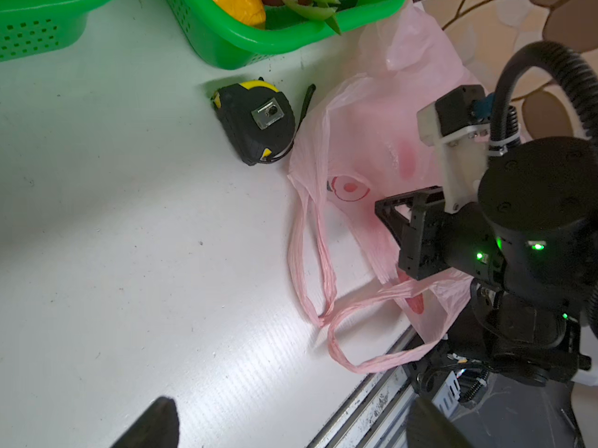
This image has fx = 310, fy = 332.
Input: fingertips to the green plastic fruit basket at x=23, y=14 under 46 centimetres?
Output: yes
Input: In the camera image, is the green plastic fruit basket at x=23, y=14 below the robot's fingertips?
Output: no
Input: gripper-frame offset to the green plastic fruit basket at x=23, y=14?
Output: left by 14.2 centimetres, then up by 11.3 centimetres, then forward by 13.9 centimetres
